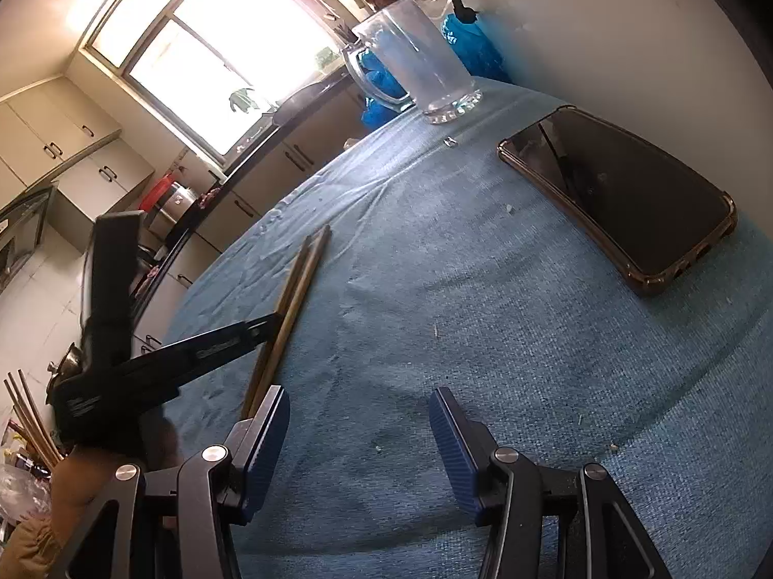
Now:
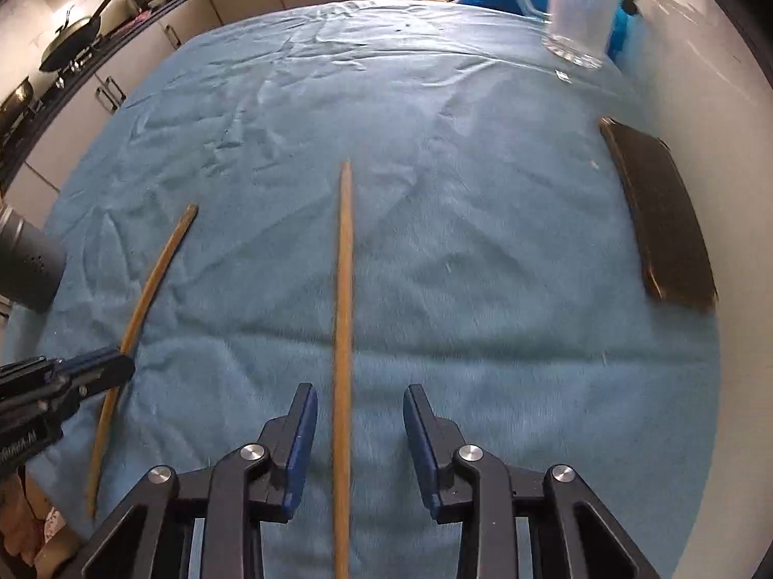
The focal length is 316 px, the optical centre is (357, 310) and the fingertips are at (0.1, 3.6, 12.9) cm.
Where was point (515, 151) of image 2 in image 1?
[425, 268]
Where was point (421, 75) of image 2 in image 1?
[333, 248]
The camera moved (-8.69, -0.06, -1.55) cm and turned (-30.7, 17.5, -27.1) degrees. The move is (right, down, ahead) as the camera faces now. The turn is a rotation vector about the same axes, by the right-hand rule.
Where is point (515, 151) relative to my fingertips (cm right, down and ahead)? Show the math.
Same point in image 1: (425, 268)
Lens distortion: too large to triangulate
Estimated depth: about 17.0 cm
Right of the camera: about 10.4 cm
Down from the camera: about -10.5 cm
From the fingertips = (right, down, depth) - fingertips = (10.4, -10.5, 17.0) - (0.1, 3.6, 12.9) = (10.3, -14.1, 4.1) cm
Between the fingers? no
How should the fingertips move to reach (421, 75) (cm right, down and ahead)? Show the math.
Same point in image 1: (333, 248)
Lens distortion: too large to triangulate
Estimated depth: about 20.8 cm
Right of the camera: about 5.4 cm
Down from the camera: about -20.0 cm
From the fingertips = (right, down, depth) - fingertips = (5.4, -20.0, 20.8) - (0.1, 3.6, 12.9) = (5.3, -23.6, 7.9) cm
Between the fingers? no
